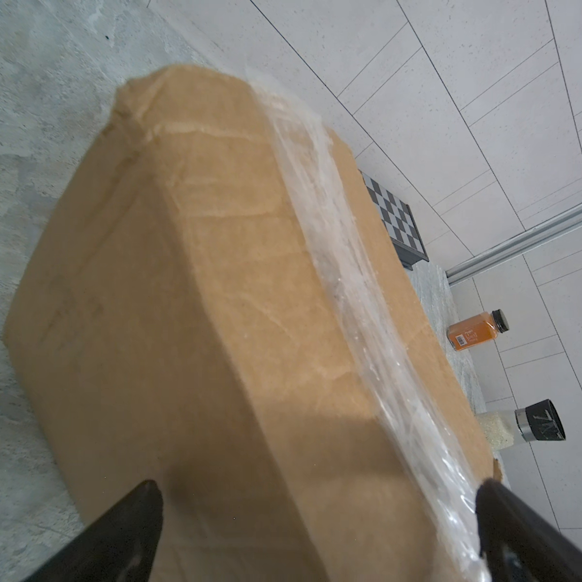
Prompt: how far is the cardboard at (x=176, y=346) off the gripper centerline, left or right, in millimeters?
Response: 37 mm to the left.

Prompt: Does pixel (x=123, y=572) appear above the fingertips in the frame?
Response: No.

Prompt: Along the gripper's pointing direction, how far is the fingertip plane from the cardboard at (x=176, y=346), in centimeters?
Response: 1.3 cm.

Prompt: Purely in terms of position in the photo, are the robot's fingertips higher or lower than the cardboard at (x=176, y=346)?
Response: Lower.

